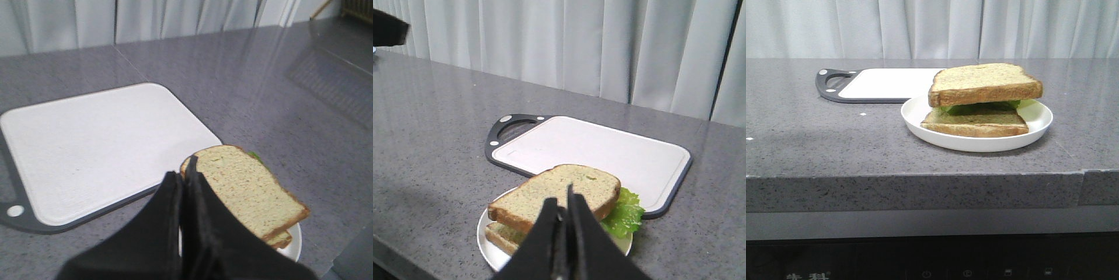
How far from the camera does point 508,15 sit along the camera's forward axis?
37.25 inches

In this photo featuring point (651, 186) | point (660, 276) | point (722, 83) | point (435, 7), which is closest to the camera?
point (660, 276)

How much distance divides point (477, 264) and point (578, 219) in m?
0.313

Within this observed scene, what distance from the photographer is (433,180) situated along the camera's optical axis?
0.513m

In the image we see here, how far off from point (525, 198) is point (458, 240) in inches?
3.89

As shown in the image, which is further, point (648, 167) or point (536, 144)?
point (536, 144)

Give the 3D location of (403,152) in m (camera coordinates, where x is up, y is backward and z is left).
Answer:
(-0.021, -0.589, 0.277)

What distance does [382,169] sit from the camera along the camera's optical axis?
538 mm

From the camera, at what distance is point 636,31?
788 mm

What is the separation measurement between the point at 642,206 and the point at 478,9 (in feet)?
2.635

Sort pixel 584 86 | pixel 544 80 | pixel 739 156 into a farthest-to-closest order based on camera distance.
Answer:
1. pixel 544 80
2. pixel 584 86
3. pixel 739 156

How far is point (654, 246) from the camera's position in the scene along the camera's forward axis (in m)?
0.400

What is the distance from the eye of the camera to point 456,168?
54.7 cm

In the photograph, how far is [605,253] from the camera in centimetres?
7.8

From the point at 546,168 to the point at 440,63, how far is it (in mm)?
812

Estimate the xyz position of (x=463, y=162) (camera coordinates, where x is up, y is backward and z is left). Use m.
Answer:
(-0.039, -0.563, 0.163)

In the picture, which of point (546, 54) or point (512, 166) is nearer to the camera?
point (512, 166)

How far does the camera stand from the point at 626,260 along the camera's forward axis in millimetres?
76

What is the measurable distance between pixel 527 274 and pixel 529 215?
0.285m

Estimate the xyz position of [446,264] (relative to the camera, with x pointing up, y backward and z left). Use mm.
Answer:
(-137, -368, 124)

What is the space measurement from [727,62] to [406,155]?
0.663m

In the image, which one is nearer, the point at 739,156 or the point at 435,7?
the point at 739,156

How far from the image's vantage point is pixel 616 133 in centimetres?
67.2
